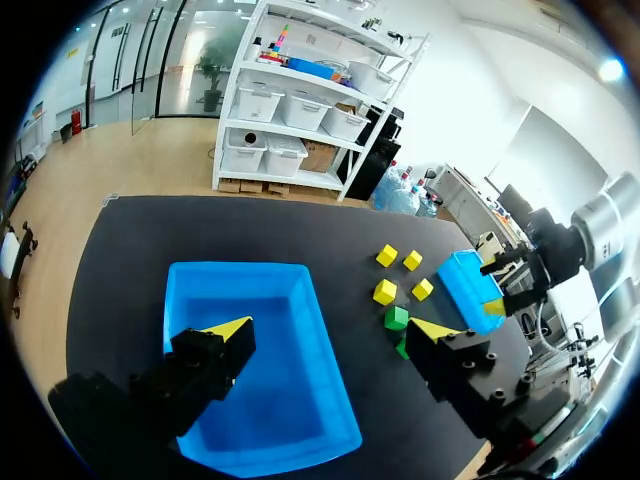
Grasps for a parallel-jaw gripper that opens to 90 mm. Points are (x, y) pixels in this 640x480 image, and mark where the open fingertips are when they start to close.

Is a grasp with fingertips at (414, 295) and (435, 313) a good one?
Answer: No

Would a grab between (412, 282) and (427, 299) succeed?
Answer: Yes

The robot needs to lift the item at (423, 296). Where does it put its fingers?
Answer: [[412, 284], [426, 299]]

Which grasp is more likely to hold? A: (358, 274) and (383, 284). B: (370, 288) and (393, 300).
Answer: B

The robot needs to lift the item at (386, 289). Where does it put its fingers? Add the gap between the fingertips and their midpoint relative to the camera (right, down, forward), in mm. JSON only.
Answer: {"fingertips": [[370, 286], [393, 302]], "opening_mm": 55, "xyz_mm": [96, 92, 368]}

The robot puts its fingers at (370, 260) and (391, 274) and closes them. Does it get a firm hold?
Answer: No

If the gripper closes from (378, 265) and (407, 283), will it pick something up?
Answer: No

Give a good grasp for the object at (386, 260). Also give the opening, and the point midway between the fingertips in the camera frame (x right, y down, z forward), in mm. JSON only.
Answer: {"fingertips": [[374, 251], [394, 264]], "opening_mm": 53, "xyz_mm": [117, 30, 440]}

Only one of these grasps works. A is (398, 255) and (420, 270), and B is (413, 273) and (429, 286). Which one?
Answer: A

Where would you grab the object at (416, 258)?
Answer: [[401, 255], [418, 269]]

